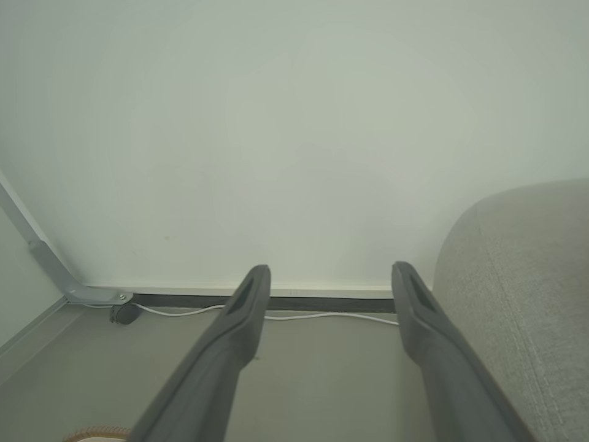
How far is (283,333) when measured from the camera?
2.125 feet

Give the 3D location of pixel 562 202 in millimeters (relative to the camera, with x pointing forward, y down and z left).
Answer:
(255, -17, -248)

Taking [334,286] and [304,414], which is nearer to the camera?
[304,414]

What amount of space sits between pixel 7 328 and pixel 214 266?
1.637 ft

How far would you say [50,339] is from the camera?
32.58 inches

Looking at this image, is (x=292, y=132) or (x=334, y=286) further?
(x=334, y=286)

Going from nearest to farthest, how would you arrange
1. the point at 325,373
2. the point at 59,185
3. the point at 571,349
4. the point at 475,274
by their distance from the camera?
the point at 571,349 < the point at 475,274 < the point at 325,373 < the point at 59,185

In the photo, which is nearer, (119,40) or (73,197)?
(119,40)

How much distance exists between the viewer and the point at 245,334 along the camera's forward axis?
0.287 feet

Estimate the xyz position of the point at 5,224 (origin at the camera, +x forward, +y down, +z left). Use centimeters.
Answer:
(75.0, 0.8, 67.1)

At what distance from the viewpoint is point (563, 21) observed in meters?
0.318

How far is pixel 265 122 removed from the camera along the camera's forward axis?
500 mm

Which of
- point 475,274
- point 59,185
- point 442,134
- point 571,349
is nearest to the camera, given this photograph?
point 571,349

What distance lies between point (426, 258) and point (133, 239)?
65.5 centimetres

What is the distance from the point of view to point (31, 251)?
0.790m

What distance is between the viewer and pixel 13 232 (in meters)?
0.764

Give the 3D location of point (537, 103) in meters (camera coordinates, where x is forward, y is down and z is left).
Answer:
(0.372, -0.158, -0.326)

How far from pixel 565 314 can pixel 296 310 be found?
57.9 centimetres

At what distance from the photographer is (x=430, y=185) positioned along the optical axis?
47.9 cm

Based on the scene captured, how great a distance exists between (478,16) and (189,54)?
40.4 centimetres

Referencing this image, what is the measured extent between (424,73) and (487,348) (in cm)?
35.4

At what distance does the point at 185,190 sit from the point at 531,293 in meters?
0.585

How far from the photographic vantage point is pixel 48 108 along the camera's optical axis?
0.603 meters
